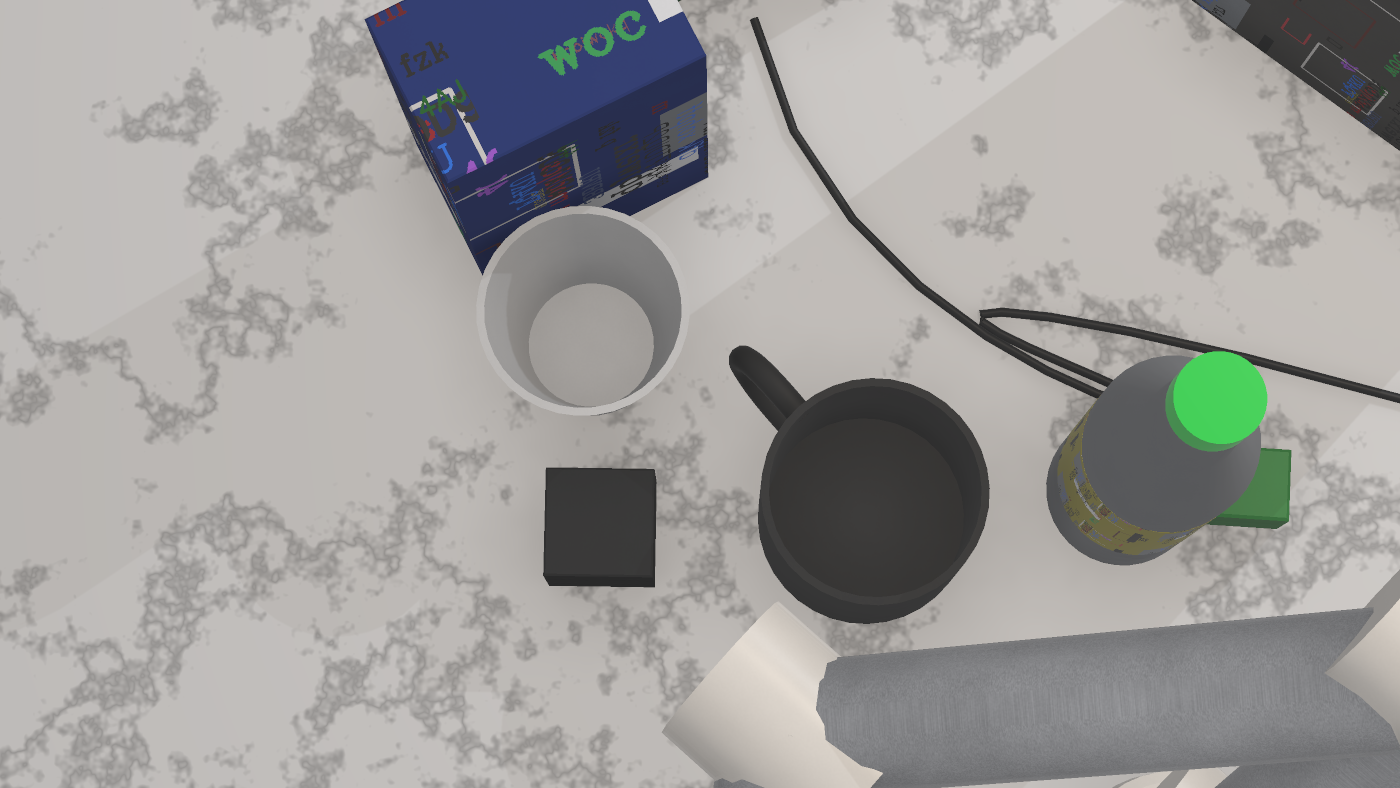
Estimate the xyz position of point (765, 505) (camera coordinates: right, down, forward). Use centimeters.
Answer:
(2.4, 4.1, 107.8)

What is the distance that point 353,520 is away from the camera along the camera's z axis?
116.1 cm

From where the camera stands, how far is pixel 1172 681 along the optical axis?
2.990 ft

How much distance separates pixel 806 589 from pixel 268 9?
0.33 meters

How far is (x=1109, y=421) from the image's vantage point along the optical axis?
1.01 metres

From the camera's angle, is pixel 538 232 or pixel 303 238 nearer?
pixel 538 232

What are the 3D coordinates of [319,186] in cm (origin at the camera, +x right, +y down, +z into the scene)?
(-15.4, -8.4, 118.3)

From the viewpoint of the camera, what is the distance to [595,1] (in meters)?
1.01

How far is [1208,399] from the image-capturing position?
93.3 centimetres

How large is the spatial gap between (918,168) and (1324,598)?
23.5 centimetres

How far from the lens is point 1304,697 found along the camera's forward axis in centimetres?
89.4

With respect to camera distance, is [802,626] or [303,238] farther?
[303,238]

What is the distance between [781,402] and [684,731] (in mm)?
168

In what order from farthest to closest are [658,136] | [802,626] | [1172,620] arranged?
[1172,620] > [658,136] > [802,626]

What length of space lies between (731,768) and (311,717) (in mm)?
244

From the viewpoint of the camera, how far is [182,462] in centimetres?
116.5

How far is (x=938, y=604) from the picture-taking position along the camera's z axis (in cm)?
115.4
